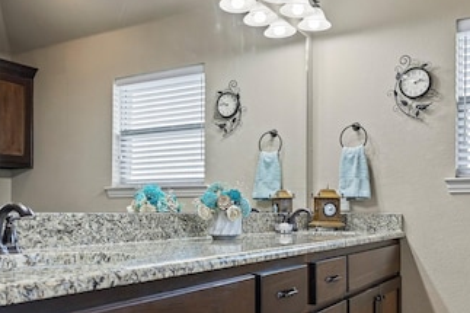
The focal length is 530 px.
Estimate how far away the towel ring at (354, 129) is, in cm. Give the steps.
Opposite edges: (338, 135), (368, 135)
Actual size ~ 16.7 cm
Size in the image = 368 - 338 = 30 px
Distance from the camera = focal length * actual size / size in the image = 530 * 16.7 / 30 = 295.0 cm
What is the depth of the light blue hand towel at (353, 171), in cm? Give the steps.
Opposite edges: (354, 145), (356, 199)
Actual size ~ 29.5 cm
Size in the image = sqrt((356 - 354)**2 + (199 - 145)**2) = 54 px
Distance from the camera = focal length * actual size / size in the image = 530 * 29.5 / 54 = 289.5 cm
